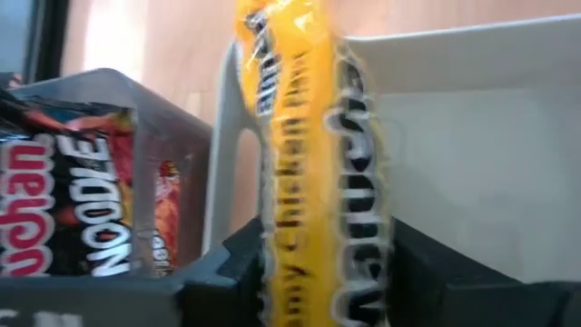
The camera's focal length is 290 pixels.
| nearer to lens (the surface at x=217, y=272 / the surface at x=150, y=206) | The surface at x=217, y=272 |
| the surface at x=322, y=123 vs the surface at x=546, y=220 nearer camera | The surface at x=322, y=123 |
| deeper of the surface at x=129, y=128 and the surface at x=266, y=75 | The surface at x=129, y=128 |
